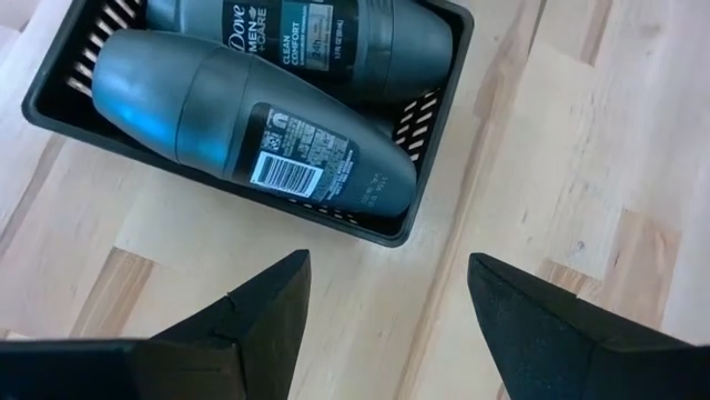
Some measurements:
depth of the surface at <64, 192>
The camera is 7.5 in from the surface at <64, 192>.

Please determine how far apart the surface at <344, 357> and the grey-bottle tray at <426, 122> are.
approx 5.2 in

Tell me if the surface at <547, 89> is farther away than the grey-bottle tray at <426, 122>. (Y/N)
Y

The surface at <547, 89> and the surface at <313, 357>: distance?
Approximately 8.7 in.

If I'm looking through this camera, how far away is the surface at <313, 357>?
Close to 7.7 in.

So which is further, the surface at <666, 109> or the surface at <141, 137>?
The surface at <666, 109>.

depth from camera for the surface at <30, 22>
Estimated at 7.8 in.

What depth would a depth sensor at the camera report for the surface at <344, 357>?
The camera is 7.8 in from the surface at <344, 357>.

